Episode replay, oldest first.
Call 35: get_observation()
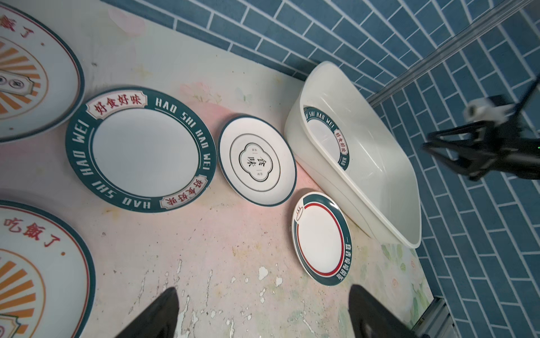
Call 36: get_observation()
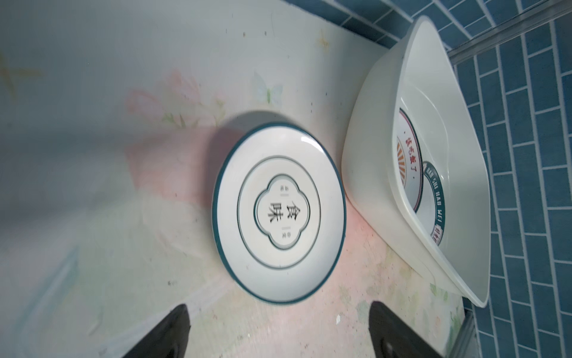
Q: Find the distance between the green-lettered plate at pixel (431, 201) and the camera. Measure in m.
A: Depth: 0.476 metres.
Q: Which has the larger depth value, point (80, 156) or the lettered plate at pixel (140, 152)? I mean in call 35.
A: The lettered plate at pixel (140, 152) is deeper.
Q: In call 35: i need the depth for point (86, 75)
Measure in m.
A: About 0.264 metres.
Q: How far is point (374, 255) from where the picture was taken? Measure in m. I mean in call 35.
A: Roughly 0.509 metres.
